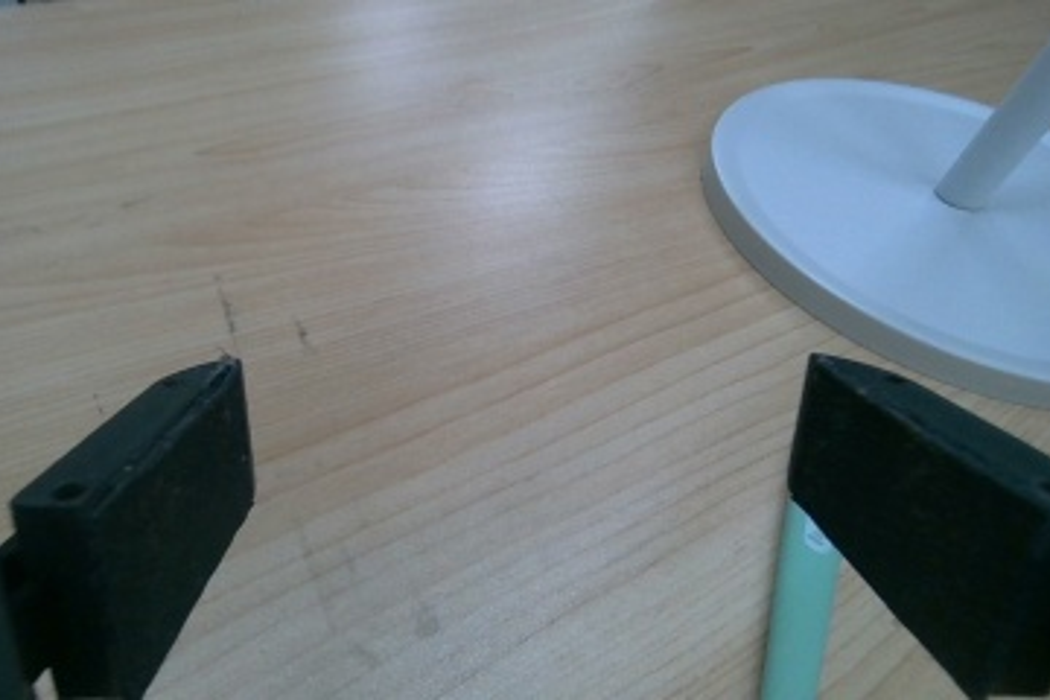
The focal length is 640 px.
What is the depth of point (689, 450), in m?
0.189
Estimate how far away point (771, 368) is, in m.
0.212
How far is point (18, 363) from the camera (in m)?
0.193
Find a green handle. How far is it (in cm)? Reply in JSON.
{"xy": [803, 605], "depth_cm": 15.5}
